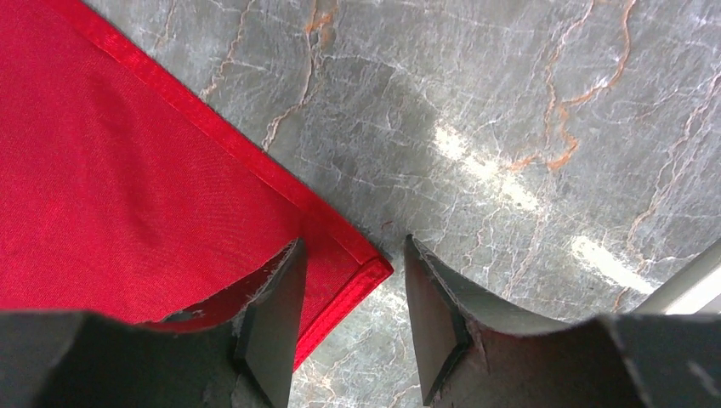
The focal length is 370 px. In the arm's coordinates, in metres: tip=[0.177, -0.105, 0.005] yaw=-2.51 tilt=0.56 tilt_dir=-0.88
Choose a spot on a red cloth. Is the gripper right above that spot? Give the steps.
Red cloth: pixel (151, 208)
Spot straight below the gripper: (355, 243)
Gap right in the picture ≈ -0.083 m
Gap up in the picture ≈ 0.015 m
Picture right, in the arm's axes = (cos(yaw), sin(yaw)) = (cos(-2.51), sin(-2.51)) = (-0.807, -0.590)
Picture up, in the arm's axes = (-sin(yaw), cos(yaw)) = (0.590, -0.807)
Move = gap right × picture right + gap up × picture up = -0.083 × (-0.807, -0.590) + 0.015 × (0.590, -0.807) = (0.076, 0.037) m
Goal = tip + move = (0.177, -0.105) + (0.076, 0.037) = (0.253, -0.068) m
Length of the move = √(0.076² + 0.037²) = 0.085 m
Lined up (within 0.02 m)? 0.085 ≥ 0.02, so no
